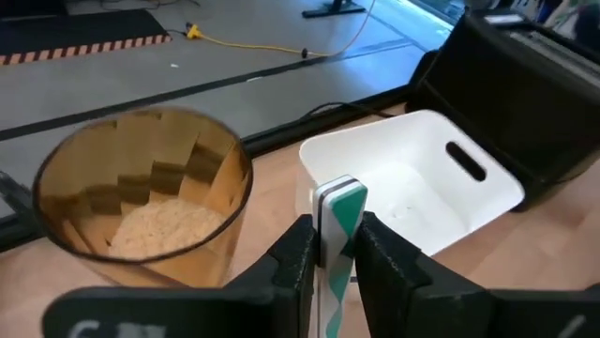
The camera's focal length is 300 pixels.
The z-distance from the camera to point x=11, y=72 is 1.57 m.
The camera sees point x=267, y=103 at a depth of 1.77 m.
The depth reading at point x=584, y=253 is 0.36 m.
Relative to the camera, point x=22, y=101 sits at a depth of 1.45 m.
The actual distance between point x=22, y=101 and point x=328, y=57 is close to 1.83 m.
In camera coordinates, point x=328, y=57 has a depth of 2.28 m.
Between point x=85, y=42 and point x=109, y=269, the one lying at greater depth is point x=85, y=42.
